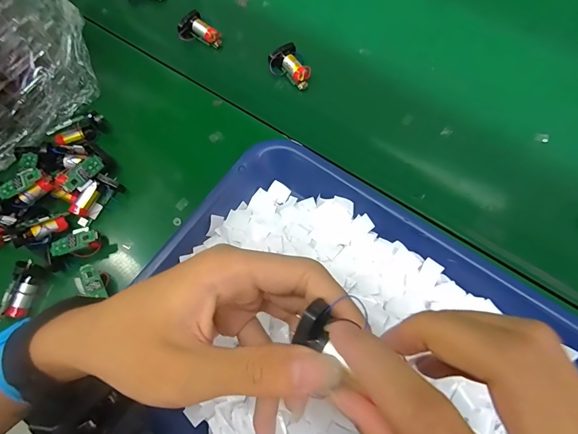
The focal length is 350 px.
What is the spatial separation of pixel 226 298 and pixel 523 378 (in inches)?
4.24

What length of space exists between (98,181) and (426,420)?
0.33 meters

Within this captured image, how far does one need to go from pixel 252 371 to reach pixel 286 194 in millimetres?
219

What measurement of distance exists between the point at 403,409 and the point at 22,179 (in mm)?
339

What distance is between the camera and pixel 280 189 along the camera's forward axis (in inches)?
13.43

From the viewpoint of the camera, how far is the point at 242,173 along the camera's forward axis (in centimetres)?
32.0

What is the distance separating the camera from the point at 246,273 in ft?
0.51

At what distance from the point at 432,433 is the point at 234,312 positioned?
0.11m

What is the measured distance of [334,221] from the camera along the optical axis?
323 mm

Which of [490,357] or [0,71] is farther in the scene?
[0,71]

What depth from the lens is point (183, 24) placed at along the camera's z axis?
0.40 meters

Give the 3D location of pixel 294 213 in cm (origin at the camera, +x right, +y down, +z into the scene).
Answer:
(0.5, -0.4, 32.7)

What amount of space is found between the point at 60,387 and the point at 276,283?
13.4cm

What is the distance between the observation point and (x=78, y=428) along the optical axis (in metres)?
0.18

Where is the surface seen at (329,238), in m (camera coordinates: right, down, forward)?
(0.035, 0.019, 0.317)

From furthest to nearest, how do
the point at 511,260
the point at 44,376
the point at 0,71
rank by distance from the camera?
the point at 511,260
the point at 0,71
the point at 44,376

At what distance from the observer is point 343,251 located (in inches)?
12.30

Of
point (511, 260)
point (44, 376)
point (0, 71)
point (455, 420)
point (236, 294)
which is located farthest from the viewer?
point (511, 260)

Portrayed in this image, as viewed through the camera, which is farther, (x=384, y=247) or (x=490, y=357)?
(x=384, y=247)

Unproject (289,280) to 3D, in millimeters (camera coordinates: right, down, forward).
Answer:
(0, 28, 158)

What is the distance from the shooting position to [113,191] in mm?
338

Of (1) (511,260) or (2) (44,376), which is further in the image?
(1) (511,260)

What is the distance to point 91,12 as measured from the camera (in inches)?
22.67
